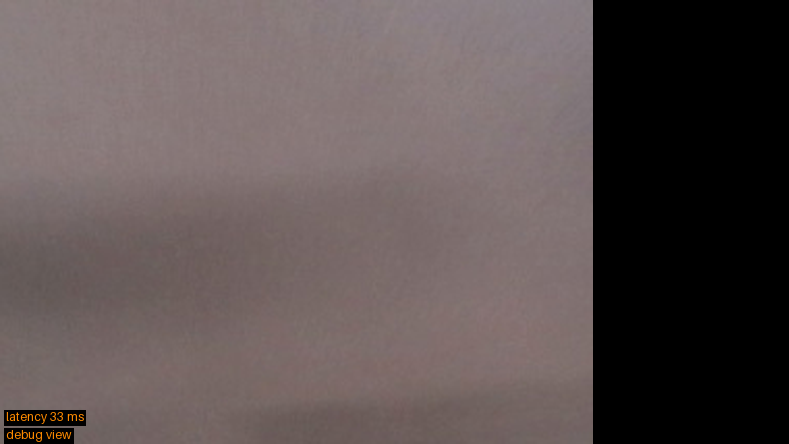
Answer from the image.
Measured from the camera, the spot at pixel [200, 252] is 191 millimeters away.
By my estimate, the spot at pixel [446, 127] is 182 millimeters from the camera.
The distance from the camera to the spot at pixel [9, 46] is 184 millimeters.
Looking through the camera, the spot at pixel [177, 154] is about 187 millimeters away.
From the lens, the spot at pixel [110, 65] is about 184 millimeters away.
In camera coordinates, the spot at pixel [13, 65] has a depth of 185 millimeters.
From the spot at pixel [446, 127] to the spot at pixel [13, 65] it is 99 millimeters.
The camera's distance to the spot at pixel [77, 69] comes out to 185 millimeters.
